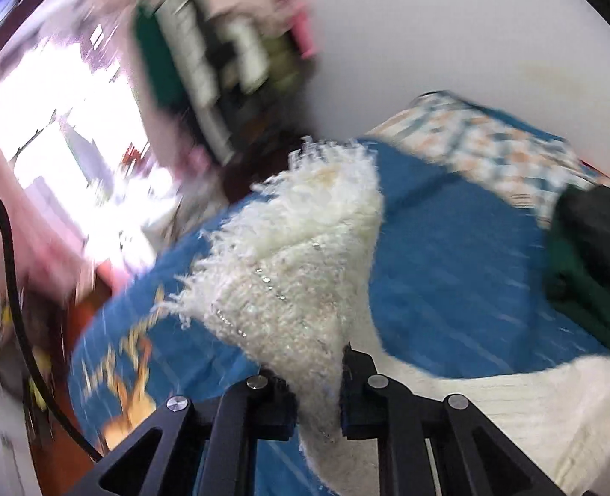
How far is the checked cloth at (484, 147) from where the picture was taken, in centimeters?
approx. 53.6 centimeters
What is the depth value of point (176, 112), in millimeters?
approx. 954 millimeters
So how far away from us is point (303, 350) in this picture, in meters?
approx. 0.079 meters
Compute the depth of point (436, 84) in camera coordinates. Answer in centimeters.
approx. 81.0 centimeters
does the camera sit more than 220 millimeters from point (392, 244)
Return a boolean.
true
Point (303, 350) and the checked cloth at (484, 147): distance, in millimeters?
approx. 722 millimeters
